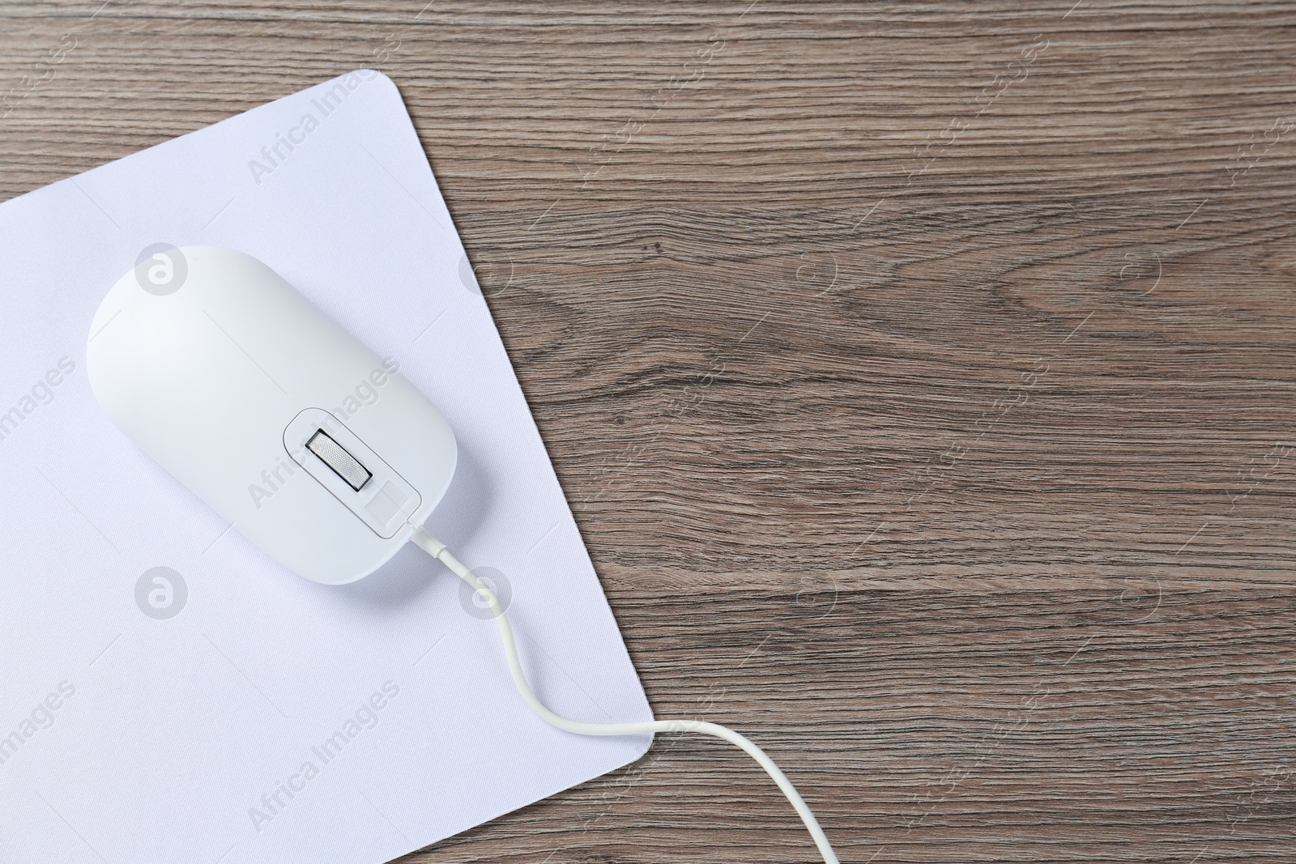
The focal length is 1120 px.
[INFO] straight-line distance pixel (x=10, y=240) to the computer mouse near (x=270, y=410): 0.109 m.
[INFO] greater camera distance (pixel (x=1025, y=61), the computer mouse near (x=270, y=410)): Pixel (x=1025, y=61).
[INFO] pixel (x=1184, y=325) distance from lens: 0.358 m.
